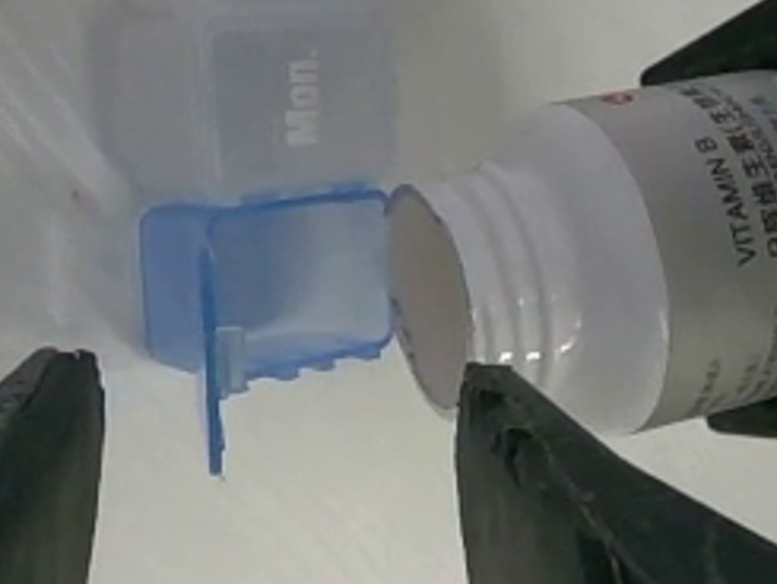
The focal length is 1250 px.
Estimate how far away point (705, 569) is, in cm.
8.3
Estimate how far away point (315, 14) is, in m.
0.194
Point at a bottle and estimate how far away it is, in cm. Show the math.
Pixel: (692, 249)
Edge pixels: (674, 86), (737, 404)
Size in pixels = sqrt((737 - 674)^2 + (404 - 86)^2) = 324 px
Actual size ≈ 4.6 cm
Distance = focal length * actual size / size in pixels = 1250 * 4.6 / 324 = 17.7 cm
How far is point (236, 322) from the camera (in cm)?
18.9
